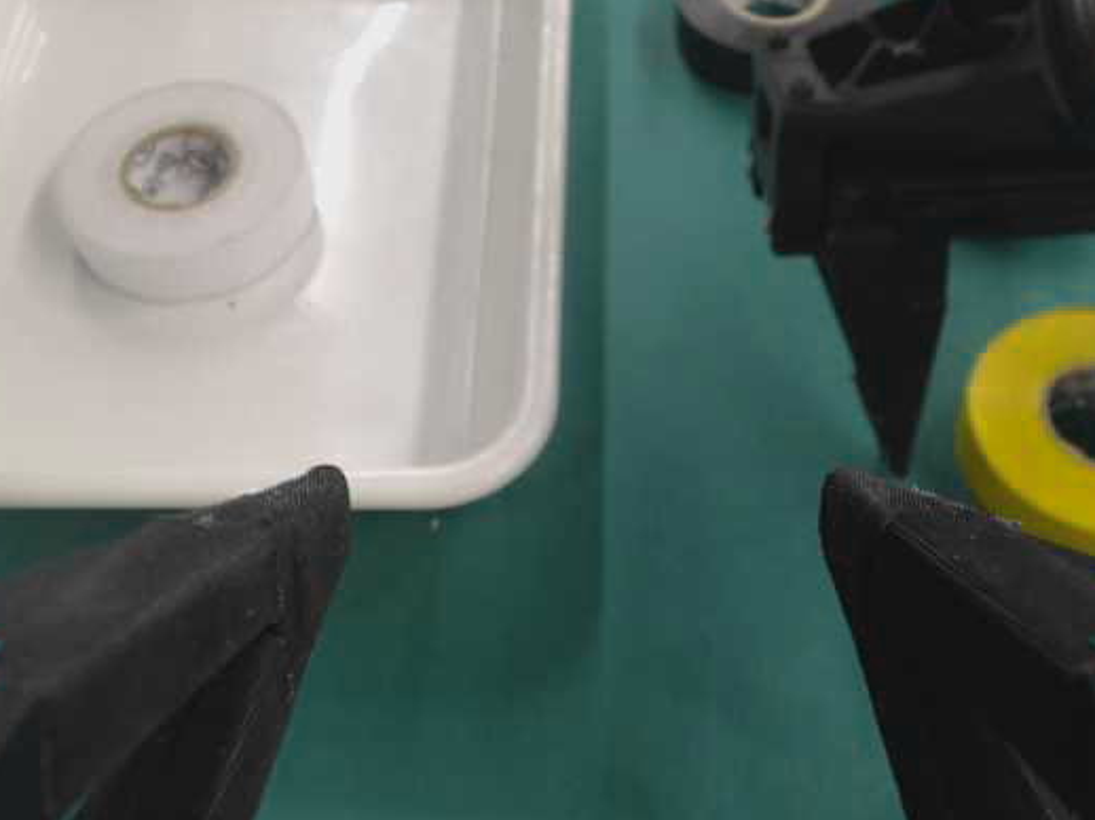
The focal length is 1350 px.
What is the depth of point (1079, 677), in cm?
9.7
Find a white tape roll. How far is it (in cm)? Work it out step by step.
Position in the image: (184, 189)
Opposite edges: (76, 248), (299, 137)
Apparent span = √((299 - 76)² + (248 - 137)²) = 249 px
Actual span ≈ 7.5 cm
Depth = focal length × actual span / apparent span = 1350 × 7.5 / 249 = 40.7 cm
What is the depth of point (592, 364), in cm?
39.6
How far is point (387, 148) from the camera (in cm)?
44.7
